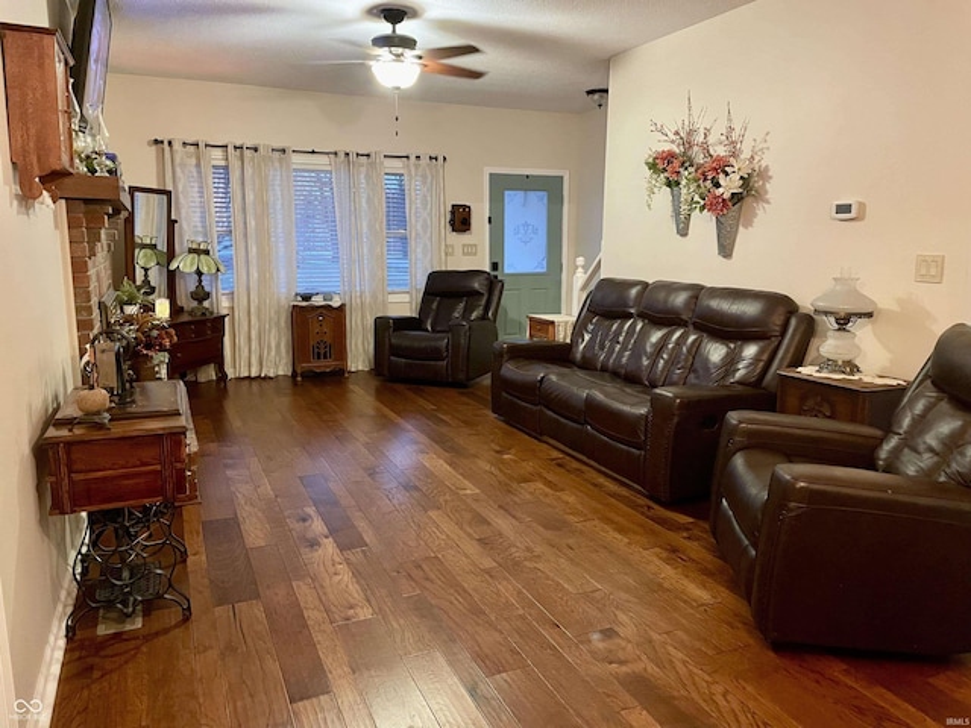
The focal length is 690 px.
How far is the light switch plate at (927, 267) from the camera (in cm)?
311.7
